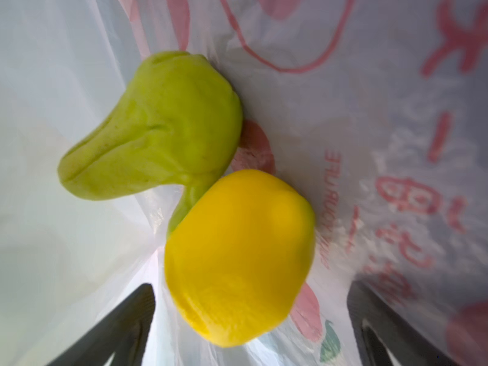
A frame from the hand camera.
<question>If a person has spotted the yellow lemon at pixel (240, 256), is looking leftward in the picture the right advice for finding the green pear at pixel (158, 127)?
[1] no
[2] yes</question>
<answer>2</answer>
<question>If the yellow lemon at pixel (240, 256) were moved slightly leftward in the frame, would it get farther from the green pear at pixel (158, 127) in the image?
[1] yes
[2] no</question>
<answer>2</answer>
